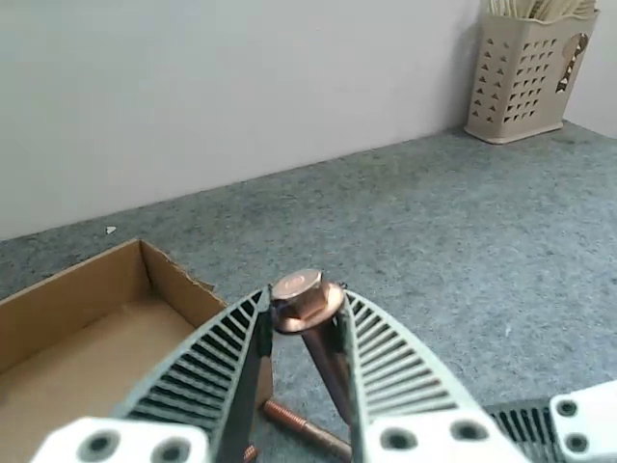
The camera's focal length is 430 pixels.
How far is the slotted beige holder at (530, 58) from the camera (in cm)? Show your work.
Physical span ≈ 15.5 cm
Edge pixels: (519, 138), (540, 21)
Span in pixels = sqrt((540 - 519)^2 + (138 - 21)^2) = 119 px
Distance = focal length * physical span / span in pixels = 430 * 15.5 / 119 = 56.0 cm
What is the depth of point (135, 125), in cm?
43.4
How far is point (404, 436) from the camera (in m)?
0.08
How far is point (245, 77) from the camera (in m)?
0.47
